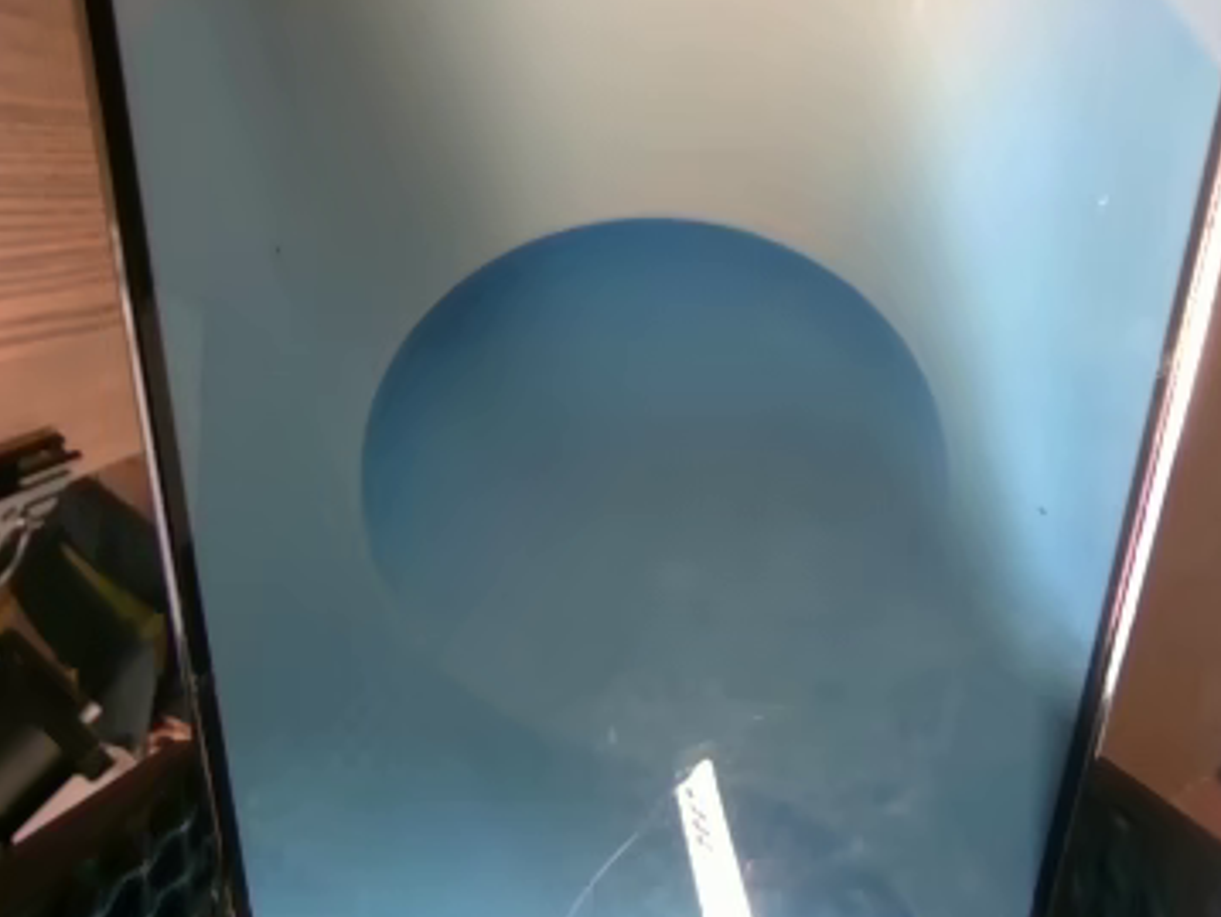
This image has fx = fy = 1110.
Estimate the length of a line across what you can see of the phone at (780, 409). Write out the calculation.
Physical span ≈ 7.1 cm
Edge pixels: (144, 409), (1181, 409)
Apparent span = 1181 − 144 = 1037 px
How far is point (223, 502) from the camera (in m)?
0.078
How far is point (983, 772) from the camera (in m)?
0.085
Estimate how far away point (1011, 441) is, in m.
0.076
